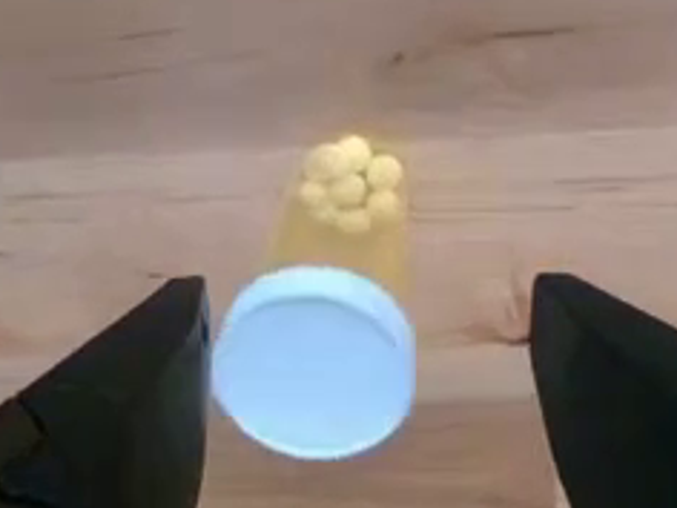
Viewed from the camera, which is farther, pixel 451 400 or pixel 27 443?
pixel 451 400

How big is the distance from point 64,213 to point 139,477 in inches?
4.87

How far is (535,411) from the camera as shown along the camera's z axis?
20.4cm

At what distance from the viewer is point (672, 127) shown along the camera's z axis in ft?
0.567

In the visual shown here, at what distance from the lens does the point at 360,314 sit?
11.9cm

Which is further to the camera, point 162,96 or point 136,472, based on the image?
point 162,96

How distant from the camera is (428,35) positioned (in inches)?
6.60

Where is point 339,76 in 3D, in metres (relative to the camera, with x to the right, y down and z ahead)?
(0.000, -0.033, 0.172)

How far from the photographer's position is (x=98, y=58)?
174 millimetres

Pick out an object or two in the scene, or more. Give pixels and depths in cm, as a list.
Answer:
- yellow medicine bottle (314, 340): 12.1 cm

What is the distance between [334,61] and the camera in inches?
6.74

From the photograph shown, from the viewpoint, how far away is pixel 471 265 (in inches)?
7.44

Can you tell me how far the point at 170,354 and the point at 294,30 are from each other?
0.098 metres

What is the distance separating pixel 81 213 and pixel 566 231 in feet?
0.319

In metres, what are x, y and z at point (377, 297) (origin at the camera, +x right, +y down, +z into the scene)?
(0.005, 0.005, 0.121)

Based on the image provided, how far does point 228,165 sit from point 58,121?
1.36 inches

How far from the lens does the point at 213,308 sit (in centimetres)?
19.7

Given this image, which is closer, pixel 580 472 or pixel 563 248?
pixel 580 472
